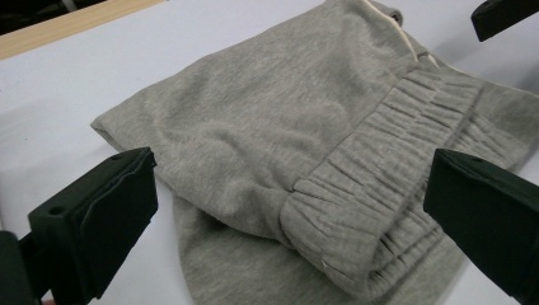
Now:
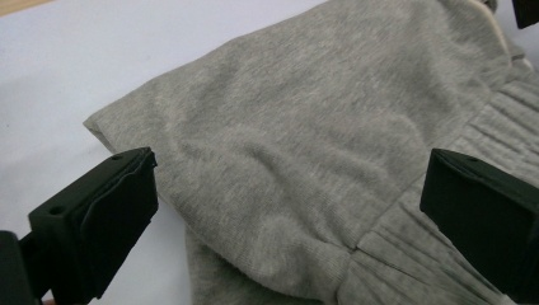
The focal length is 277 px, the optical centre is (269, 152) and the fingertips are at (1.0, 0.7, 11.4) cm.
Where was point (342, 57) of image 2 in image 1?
[292, 65]
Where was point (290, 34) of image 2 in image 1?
[249, 50]
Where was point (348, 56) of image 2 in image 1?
[296, 64]
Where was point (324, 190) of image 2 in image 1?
[275, 158]
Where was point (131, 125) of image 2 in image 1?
[127, 121]
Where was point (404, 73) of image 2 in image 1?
[334, 70]
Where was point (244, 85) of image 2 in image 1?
[214, 90]
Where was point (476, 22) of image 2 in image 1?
[387, 30]
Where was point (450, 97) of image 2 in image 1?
[364, 83]
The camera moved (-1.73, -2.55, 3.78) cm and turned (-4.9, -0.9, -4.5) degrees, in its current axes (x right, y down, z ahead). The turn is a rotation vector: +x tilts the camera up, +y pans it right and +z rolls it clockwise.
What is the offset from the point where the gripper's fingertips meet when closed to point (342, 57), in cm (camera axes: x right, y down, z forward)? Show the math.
Same point in image 1: (292, 65)
Lens distortion: small
Without the rotation = (292, 65) rotated by (4.9, 0.9, 4.5) degrees = (305, 40)
Shift in x = 305 - 342 = -37 px
Pixels from centre = 305 - 269 = 36 px
Depth = (focal length · move right - pixels from centre · move ahead) / shift = (277 · (-1.73) - 36 · 3.78) / (-37) = (-479.21 - 136.08) / (-37) = -615.29 / (-37) = 16.6 cm
Right of the camera = (x - centre x) · depth / focal length = (342 - 269) · 16.6 / 277 = 4.4 cm
Down from the camera = (y - centre y) · depth / focal length = (57 - 152) · 16.6 / 277 = -5.7 cm
Offset = (right, down, depth) - fingertips = (4.4, -5.7, 16.6) - (1.0, 0.7, 11.4) = (3.4, -6.4, 5.2) cm
Between the fingers? no
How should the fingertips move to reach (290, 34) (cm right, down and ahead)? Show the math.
Same point in image 1: (249, 50)
Lens distortion: small
Without the rotation = (249, 50) rotated by (4.9, 0.9, 4.5) degrees = (262, 21)
Shift in x = 262 - 290 = -28 px
Pixels from centre = 262 - 269 = -7 px
Depth = (focal length · move right - pixels from centre · move ahead) / shift = (277 · (-1.73) - (-7) · 3.78) / (-28) = (-479.21 - (-26.46)) / (-28) = -452.75 / (-28) = 16.2 cm
Right of the camera = (x - centre x) · depth / focal length = (290 - 269) · 16.2 / 277 = 1.2 cm
Down from the camera = (y - centre y) · depth / focal length = (34 - 152) · 16.2 / 277 = -6.9 cm
Offset = (right, down, depth) - fingertips = (1.2, -6.9, 16.2) - (1.0, 0.7, 11.4) = (0.2, -7.6, 4.8) cm
Between the fingers? no
